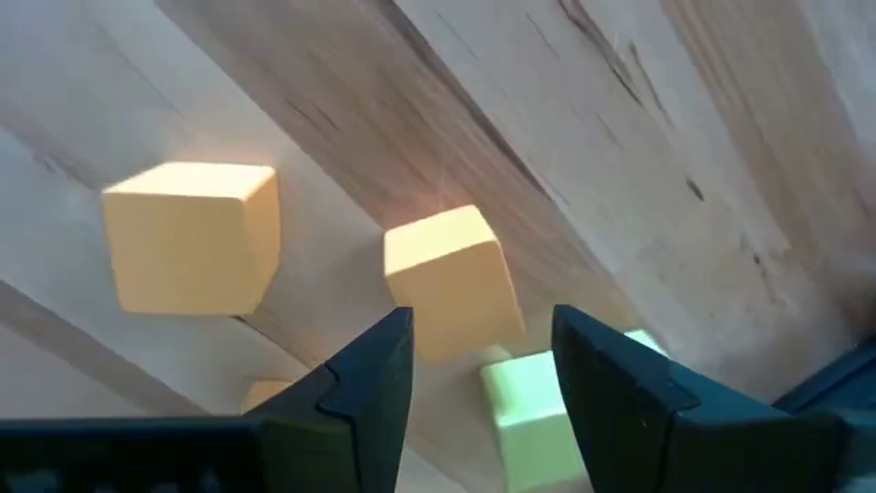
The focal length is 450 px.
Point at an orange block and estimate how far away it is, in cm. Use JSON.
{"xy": [445, 267], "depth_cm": 11.1}
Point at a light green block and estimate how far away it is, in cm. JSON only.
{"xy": [542, 460], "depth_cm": 13.6}
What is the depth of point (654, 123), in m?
0.13
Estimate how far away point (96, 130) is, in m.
0.11
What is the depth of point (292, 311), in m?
0.14
